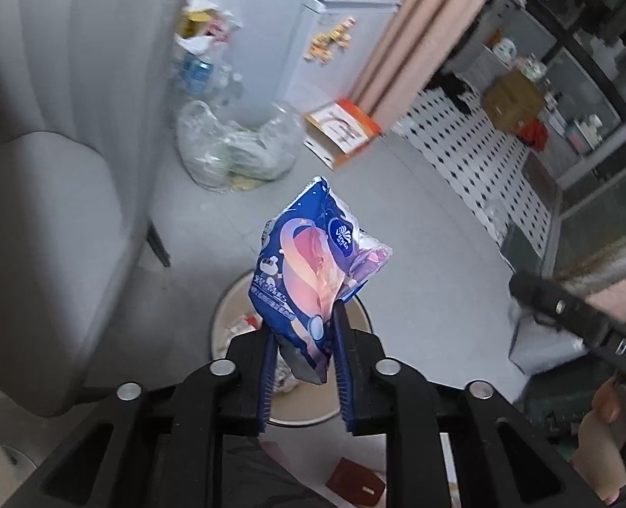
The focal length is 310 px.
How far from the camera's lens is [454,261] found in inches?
45.73

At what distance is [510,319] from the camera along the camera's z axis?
1.159m

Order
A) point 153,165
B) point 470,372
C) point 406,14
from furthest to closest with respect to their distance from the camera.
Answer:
point 470,372 > point 406,14 > point 153,165

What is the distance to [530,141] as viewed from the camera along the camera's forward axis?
1953 mm

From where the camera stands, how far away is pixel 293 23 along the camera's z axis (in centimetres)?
64.7

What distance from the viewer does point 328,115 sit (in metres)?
1.067

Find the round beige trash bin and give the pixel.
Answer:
[222, 312]

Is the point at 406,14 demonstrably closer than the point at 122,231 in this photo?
No

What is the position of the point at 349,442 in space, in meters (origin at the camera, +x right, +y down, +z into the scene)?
(0.107, 0.543, 0.766)

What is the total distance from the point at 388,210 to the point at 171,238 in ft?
2.522

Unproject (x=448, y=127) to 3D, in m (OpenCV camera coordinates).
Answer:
(0.806, -0.729, 1.582)

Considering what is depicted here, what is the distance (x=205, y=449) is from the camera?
5.0 centimetres

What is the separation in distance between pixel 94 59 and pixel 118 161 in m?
0.143

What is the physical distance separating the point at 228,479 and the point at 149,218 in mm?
349

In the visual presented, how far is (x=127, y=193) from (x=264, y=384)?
0.352 meters

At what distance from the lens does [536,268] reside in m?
1.329

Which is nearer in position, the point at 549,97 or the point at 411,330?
the point at 411,330

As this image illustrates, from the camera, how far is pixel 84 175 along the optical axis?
36.3 centimetres
